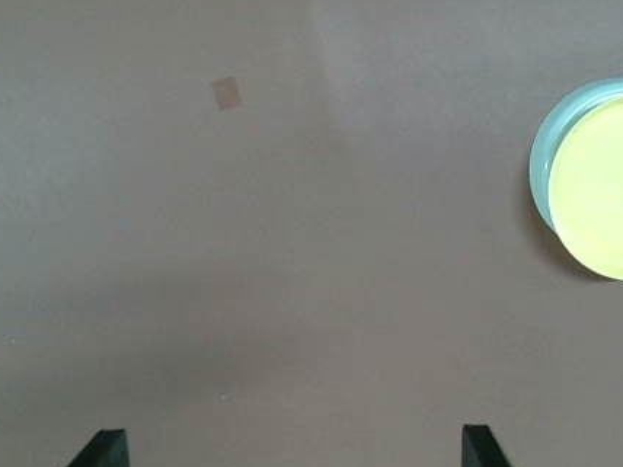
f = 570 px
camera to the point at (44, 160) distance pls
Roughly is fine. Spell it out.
fifty-eight centimetres
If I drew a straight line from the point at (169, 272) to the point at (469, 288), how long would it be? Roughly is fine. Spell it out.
thirty-one centimetres
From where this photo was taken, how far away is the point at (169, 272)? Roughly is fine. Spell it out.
fifty-nine centimetres
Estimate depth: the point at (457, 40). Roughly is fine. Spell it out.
fifty-six centimetres
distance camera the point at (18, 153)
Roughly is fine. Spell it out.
fifty-eight centimetres
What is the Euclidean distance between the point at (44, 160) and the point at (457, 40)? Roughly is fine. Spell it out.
forty-three centimetres
